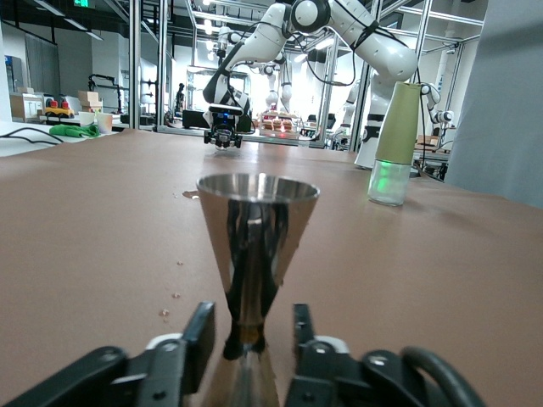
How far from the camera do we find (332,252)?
385mm

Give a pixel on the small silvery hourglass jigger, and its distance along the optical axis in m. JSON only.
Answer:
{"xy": [255, 246], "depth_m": 0.113}

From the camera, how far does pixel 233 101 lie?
118.2 cm

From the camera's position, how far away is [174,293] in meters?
0.263

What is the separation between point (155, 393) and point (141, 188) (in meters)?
0.530

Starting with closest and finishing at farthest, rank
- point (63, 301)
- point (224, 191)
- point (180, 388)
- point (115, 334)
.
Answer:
point (180, 388), point (224, 191), point (115, 334), point (63, 301)

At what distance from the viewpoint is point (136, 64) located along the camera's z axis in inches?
60.53

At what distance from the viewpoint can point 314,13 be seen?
0.962 metres

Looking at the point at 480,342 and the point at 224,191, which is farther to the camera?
the point at 480,342

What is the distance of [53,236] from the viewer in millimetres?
343

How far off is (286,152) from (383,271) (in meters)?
1.121

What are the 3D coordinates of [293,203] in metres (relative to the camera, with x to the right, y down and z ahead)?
(0.006, -0.001, 0.111)

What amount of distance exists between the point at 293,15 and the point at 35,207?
2.904 feet

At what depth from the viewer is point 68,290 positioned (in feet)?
0.822

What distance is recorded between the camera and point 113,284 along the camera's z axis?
0.876 ft

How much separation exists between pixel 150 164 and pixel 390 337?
0.716m

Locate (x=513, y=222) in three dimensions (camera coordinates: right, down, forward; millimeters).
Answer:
(456, 29, 620)

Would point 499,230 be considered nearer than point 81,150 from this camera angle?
Yes
